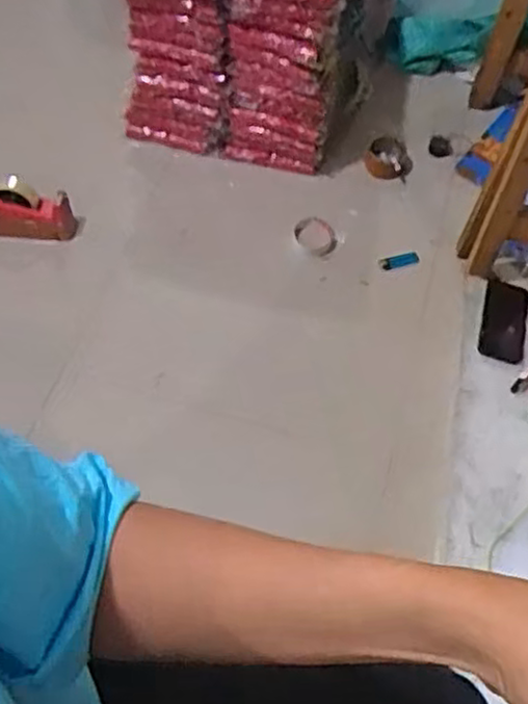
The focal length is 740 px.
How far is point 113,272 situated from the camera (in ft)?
4.692

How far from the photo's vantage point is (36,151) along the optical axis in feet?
5.429

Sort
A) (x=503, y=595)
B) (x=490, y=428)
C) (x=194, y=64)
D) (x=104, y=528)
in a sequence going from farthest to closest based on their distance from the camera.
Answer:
1. (x=194, y=64)
2. (x=490, y=428)
3. (x=104, y=528)
4. (x=503, y=595)

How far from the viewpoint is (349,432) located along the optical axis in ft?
4.198

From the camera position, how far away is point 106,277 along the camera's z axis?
4.658ft

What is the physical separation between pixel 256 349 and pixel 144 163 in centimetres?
51.2

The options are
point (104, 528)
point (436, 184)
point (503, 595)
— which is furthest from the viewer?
point (436, 184)

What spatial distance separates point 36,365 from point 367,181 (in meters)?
0.764

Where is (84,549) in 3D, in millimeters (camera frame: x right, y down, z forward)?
(-96, 106, 403)

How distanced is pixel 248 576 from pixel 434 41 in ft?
5.377

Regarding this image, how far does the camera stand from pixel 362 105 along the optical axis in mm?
1658

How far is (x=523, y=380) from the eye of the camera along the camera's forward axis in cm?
127.6

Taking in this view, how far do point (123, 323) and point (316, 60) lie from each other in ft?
1.932

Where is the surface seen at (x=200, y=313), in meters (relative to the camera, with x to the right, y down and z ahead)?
(-0.120, -0.072, 1.400)

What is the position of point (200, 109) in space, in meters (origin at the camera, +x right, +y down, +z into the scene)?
(-0.126, -0.478, 1.465)

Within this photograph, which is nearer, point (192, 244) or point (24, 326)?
point (24, 326)

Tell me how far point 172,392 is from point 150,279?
0.905ft

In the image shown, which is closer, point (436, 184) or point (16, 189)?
point (16, 189)

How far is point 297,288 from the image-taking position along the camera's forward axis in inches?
56.19

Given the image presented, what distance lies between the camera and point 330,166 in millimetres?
1531

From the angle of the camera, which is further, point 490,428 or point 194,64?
point 194,64

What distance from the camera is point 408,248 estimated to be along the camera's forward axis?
4.822 feet

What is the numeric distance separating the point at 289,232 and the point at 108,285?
1.210 feet
